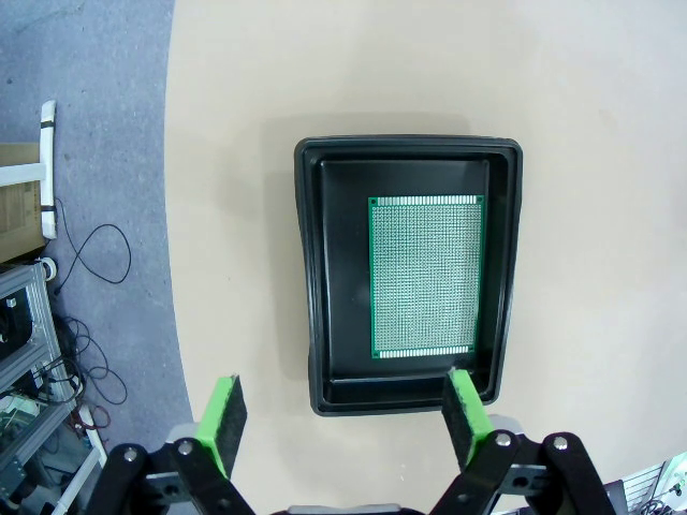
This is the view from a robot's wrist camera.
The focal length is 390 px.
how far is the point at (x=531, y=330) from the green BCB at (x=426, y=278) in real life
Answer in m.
0.104 metres
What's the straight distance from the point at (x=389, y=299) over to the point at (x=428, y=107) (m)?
0.133 metres
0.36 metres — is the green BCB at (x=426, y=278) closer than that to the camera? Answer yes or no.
yes
